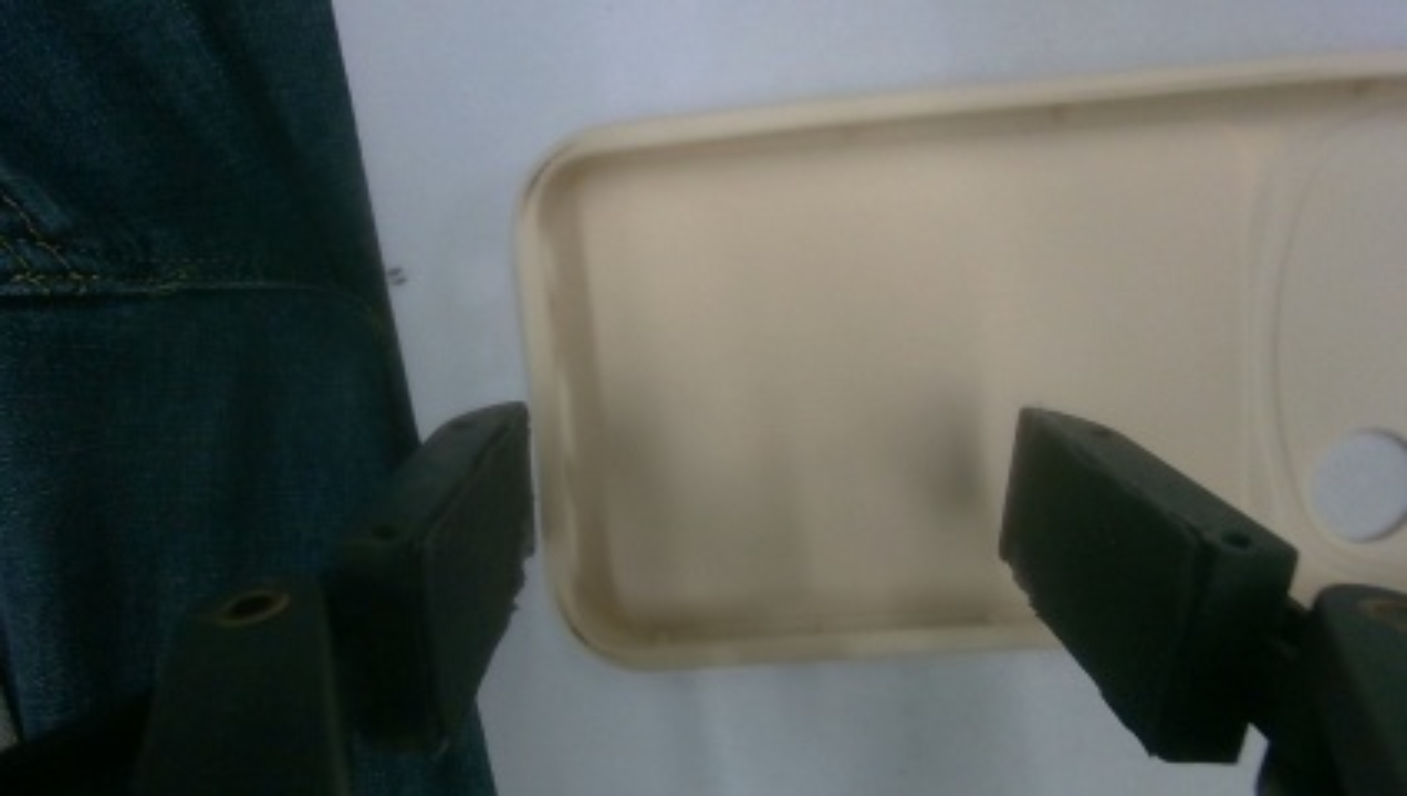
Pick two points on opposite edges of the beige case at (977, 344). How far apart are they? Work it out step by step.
Real size ≈ 9.0 cm
Opposite edges: (956, 94), (1003, 645)
Size in the image = √((1003 - 956)² + (645 - 94)²) = 553 px
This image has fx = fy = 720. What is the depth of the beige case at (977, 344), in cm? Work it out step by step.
Depth = focal length · real size / size in the image = 720 · 9.0 / 553 = 11.7 cm
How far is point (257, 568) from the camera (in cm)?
16.8
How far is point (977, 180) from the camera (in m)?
0.113
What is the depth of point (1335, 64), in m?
0.109
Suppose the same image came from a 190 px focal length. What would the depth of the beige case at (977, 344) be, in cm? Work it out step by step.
Depth = focal length · real size / size in the image = 190 · 9.0 / 553 = 3.1 cm
